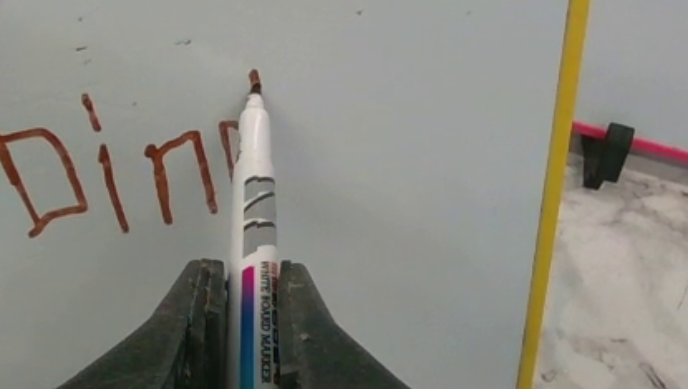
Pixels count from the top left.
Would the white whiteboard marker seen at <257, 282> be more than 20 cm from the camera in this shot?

No

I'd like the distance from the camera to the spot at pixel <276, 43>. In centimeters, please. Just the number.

19.2

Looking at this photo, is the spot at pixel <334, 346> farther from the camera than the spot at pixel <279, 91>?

No

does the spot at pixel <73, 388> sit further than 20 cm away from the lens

No

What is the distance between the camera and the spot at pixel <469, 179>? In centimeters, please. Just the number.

22.9

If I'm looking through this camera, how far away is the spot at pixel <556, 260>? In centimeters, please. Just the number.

40.2

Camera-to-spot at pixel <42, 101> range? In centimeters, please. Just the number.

18.4

